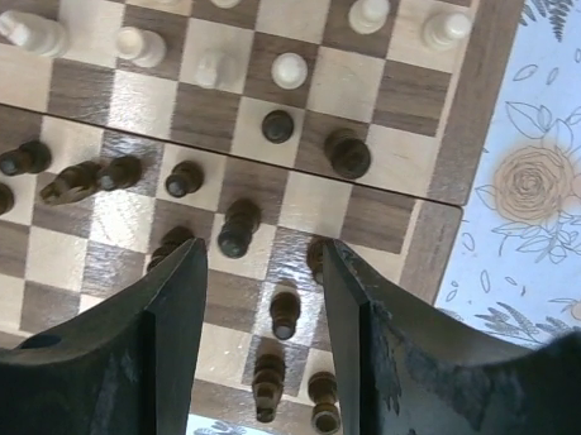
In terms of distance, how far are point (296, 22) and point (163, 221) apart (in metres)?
0.115

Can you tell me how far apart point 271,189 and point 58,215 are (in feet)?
0.356

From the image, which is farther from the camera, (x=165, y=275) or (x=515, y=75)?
(x=515, y=75)

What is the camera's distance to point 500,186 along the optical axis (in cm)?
26.3

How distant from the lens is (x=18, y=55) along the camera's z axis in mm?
225

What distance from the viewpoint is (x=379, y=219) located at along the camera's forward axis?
24.2cm

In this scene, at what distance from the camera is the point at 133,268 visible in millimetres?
251

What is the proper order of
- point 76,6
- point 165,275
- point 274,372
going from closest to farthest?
1. point 165,275
2. point 76,6
3. point 274,372

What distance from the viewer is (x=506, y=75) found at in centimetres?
24.9

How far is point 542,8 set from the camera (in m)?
0.241

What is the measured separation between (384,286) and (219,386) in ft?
0.616

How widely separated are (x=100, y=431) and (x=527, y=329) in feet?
0.891

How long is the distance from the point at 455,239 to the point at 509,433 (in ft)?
0.681

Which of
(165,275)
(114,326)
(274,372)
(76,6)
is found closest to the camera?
(114,326)

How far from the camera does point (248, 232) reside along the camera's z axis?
205mm

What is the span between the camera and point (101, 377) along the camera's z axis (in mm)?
62

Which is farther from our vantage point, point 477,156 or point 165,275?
point 477,156

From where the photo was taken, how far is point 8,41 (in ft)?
0.733

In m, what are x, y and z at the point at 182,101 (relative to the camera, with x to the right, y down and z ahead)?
(-0.051, -0.055, 0.229)

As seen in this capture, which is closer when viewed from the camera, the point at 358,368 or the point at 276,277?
the point at 358,368

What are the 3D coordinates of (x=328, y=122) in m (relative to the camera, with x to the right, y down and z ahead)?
(0.018, -0.045, 0.231)

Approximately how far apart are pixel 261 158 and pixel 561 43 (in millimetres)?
159

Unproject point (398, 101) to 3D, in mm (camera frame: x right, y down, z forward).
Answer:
(49, -53, 228)
